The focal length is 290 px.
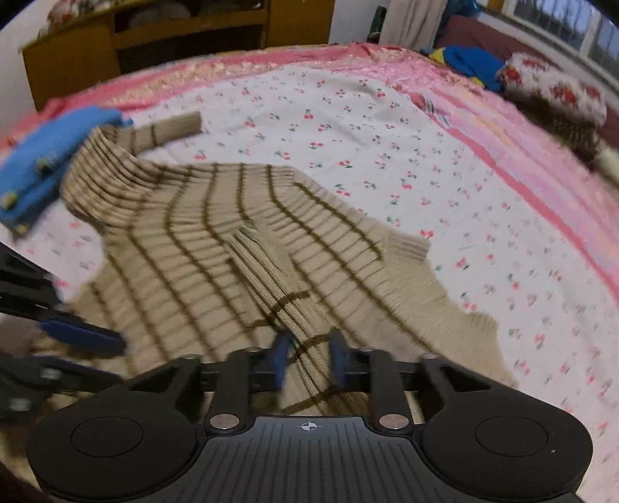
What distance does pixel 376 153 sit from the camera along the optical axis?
32.2 cm

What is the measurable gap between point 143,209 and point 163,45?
1044mm

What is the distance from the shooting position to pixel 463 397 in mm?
61

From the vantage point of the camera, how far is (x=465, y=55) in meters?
1.181

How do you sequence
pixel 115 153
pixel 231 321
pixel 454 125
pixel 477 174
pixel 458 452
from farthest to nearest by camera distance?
pixel 454 125, pixel 477 174, pixel 115 153, pixel 231 321, pixel 458 452

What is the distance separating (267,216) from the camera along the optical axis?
22.2 cm

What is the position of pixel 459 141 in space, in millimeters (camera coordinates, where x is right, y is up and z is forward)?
(243, 205, 394)

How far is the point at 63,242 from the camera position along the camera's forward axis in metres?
0.202

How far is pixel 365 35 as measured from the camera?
1.717 m

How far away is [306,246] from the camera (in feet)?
0.700

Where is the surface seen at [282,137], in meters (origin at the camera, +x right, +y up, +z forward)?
(-0.033, 0.154, 0.318)

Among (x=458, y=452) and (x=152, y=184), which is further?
(x=152, y=184)

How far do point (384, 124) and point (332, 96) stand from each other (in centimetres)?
8.7

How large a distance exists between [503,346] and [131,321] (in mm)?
287

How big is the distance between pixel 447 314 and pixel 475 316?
2.5cm

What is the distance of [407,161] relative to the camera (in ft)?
1.066

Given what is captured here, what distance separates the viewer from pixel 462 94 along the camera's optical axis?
1.970 ft

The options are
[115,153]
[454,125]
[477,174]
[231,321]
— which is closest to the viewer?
[231,321]

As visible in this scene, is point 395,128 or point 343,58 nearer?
point 395,128

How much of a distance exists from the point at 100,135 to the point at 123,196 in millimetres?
90

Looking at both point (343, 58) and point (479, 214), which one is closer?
point (479, 214)

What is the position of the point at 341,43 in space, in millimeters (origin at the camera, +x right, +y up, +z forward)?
(232, 1679, 1678)

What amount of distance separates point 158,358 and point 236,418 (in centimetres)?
12.3
